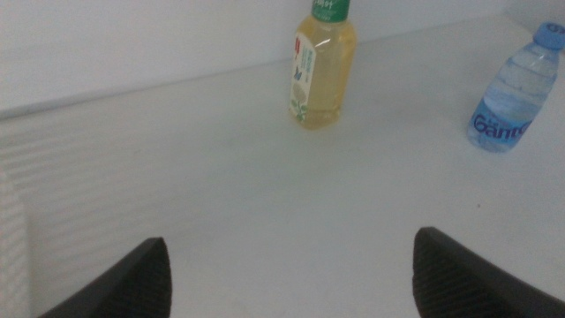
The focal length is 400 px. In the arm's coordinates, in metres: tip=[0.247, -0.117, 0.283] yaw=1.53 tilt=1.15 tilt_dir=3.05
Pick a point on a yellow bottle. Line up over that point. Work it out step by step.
Yellow bottle: pixel (322, 65)
Going straight down, the gripper lands: below the image
Gap right in the image ≈ 0.059 m
Gap up in the image ≈ 0.339 m
Image right, in the arm's axes = (cos(yaw), sin(yaw)) = (cos(1.53), sin(1.53)) = (0.041, 0.999)
Image up, in the arm's axes = (-sin(yaw), cos(yaw)) = (-0.999, 0.041)
Move = gap right × image right + gap up × image up = 0.059 × (0.041, 0.999) + 0.339 × (-0.999, 0.041) = (-0.336, 0.073) m
New position = tip + move = (0.247, -0.117) + (-0.336, 0.073) = (-0.089, -0.044) m
Distance to move = √((-0.336)² + 0.073²) = 0.344 m
Already lined up (within 0.02 m)? 0.344 ≥ 0.02, so no
